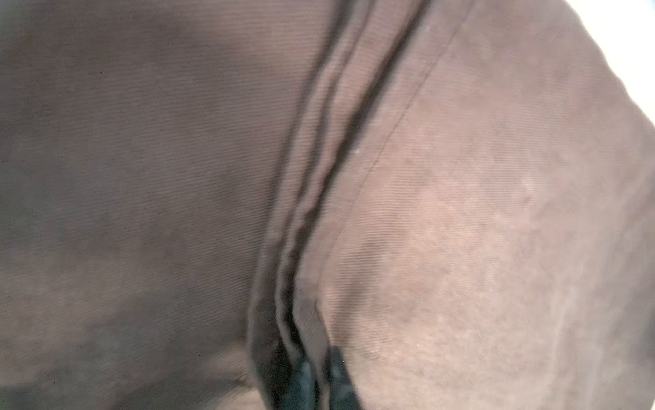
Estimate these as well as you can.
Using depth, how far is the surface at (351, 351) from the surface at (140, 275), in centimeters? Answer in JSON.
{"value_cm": 9.2}
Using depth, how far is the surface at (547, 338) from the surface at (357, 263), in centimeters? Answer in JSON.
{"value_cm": 14.9}
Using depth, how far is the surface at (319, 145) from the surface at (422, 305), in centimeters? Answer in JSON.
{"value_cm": 8.5}
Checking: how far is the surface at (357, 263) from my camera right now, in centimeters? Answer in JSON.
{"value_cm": 10.1}
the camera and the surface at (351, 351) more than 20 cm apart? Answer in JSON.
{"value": false}
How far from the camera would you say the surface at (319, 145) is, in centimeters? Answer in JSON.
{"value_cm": 8.6}
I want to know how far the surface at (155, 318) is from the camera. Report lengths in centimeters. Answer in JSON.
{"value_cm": 8.5}
